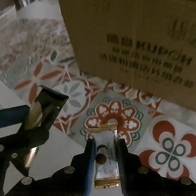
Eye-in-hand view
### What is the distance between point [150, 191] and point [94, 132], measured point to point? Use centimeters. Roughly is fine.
7 centimeters

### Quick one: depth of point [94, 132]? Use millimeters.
119 millimeters

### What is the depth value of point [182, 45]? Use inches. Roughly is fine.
5 inches

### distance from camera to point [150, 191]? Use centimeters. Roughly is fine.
6 centimeters

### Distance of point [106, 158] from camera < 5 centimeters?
No

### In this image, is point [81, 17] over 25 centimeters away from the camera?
No

